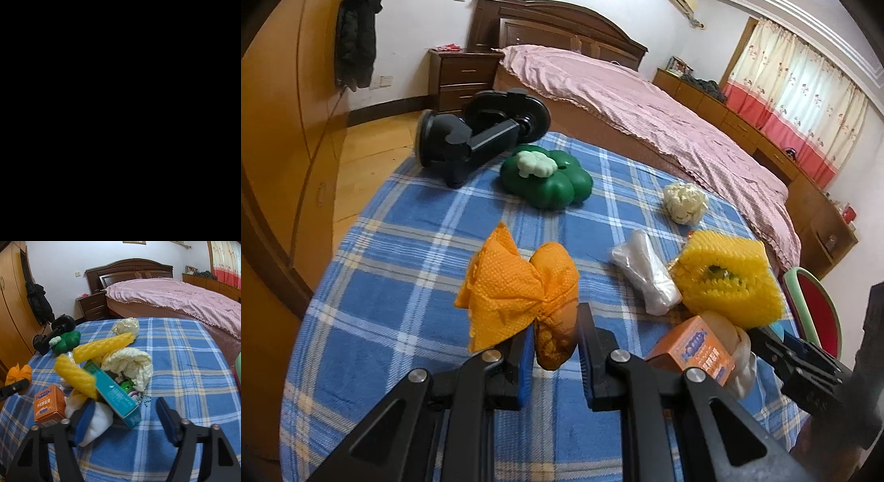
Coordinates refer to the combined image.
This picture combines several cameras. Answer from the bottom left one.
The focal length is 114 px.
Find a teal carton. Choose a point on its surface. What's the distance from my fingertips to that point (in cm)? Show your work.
Where the fingertips would meet: at (125, 401), depth ≈ 12.9 cm
Teal carton: at (116, 394), depth ≈ 10.8 cm
Ahead = object depth − fingertip depth = 10.8 − 12.9 = -2.1 cm
Right of the fingertips ≈ -0.9 cm
Down from the fingertips ≈ -1.2 cm
Straight-line distance = √(ahead² + right² + down²) = √((-2.1)² + (-0.9)² + (-1.2)²) = 2.6 cm
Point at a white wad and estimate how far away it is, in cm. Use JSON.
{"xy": [96, 420], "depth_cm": 10.3}
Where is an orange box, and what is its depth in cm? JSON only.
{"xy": [49, 406], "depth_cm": 11.5}
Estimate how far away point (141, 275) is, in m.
1.652
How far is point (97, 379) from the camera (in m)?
0.123
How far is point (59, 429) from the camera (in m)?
0.063
